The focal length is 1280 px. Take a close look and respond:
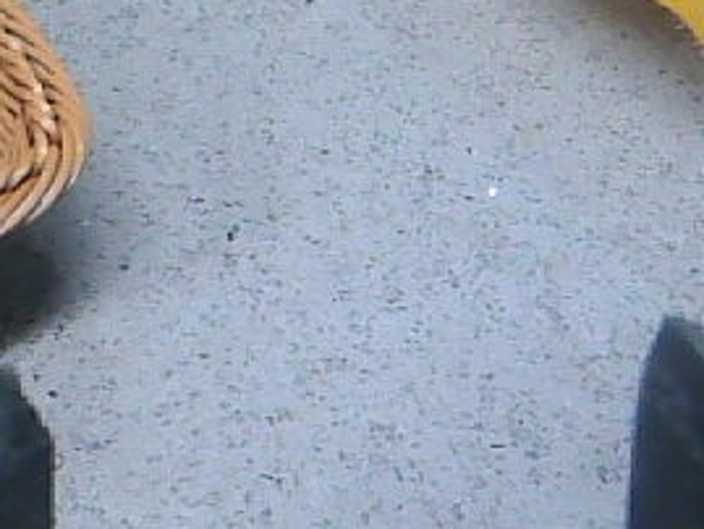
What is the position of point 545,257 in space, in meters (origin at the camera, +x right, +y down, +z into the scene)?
(0.059, -0.002, 0.391)

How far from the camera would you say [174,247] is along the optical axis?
386mm

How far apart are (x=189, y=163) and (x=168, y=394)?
0.087 m

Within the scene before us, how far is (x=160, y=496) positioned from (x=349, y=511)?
0.158 ft

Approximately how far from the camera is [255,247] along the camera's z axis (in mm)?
388

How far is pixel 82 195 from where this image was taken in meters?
0.397

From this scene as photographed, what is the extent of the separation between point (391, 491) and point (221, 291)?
0.262ft

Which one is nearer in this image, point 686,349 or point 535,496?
point 686,349

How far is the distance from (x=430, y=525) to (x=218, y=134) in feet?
0.498

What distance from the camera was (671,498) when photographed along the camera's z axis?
108 millimetres

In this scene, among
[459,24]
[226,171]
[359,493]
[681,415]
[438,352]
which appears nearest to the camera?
[681,415]

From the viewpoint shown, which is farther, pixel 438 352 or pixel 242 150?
pixel 242 150

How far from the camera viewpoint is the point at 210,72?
0.436 meters

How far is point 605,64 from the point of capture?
1.473 feet

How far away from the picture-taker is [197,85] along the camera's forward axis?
1.417 feet

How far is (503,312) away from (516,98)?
0.093m

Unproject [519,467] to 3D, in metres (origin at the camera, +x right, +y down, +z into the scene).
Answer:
(0.044, 0.054, 0.344)

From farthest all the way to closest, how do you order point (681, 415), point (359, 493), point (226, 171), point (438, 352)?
point (226, 171)
point (438, 352)
point (359, 493)
point (681, 415)

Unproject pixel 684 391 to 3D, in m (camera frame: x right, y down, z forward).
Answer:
(0.028, 0.011, 0.109)

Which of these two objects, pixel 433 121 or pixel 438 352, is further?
pixel 433 121

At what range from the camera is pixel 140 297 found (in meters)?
0.373

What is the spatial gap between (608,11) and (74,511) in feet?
0.866

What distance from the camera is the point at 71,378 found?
1.163ft
